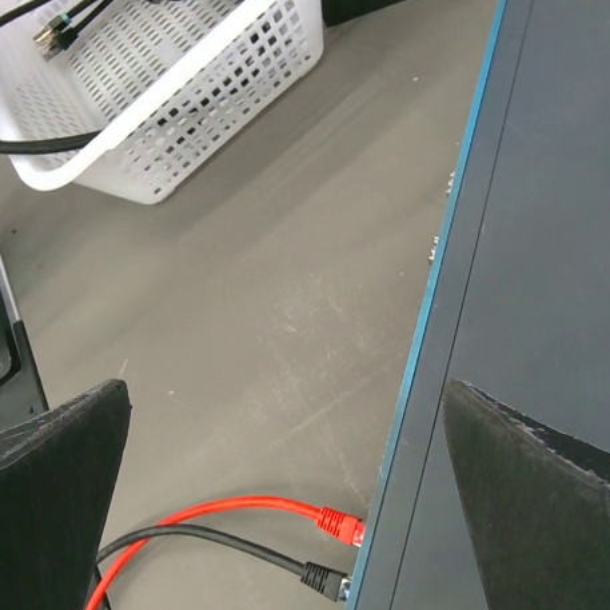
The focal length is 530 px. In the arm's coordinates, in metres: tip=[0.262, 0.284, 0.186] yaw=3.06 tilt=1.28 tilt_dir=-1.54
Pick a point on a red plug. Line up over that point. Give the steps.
Red plug: pixel (345, 526)
Going straight down, the gripper lands at: (381, 453)
Offset right in the picture: about -0.023 m
Offset up in the picture: about -0.034 m
Picture right, in the arm's axes = (cos(yaw), sin(yaw)) = (cos(3.06), sin(3.06)) = (-0.997, 0.082)
Picture up, in the arm's axes = (-sin(yaw), cos(yaw)) = (-0.082, -0.997)
Move = offset right * picture right + offset up * picture up = -0.023 * (-0.997, 0.082) + (-0.034) * (-0.082, -0.997) = (0.026, 0.032) m
Goal = tip + move = (0.262, 0.284) + (0.026, 0.032) = (0.288, 0.316) m
Length of the move = sqrt(0.026^2 + 0.032^2) = 0.041 m
Already lined up (within 0.02 m)? 0.041 >= 0.02, so no
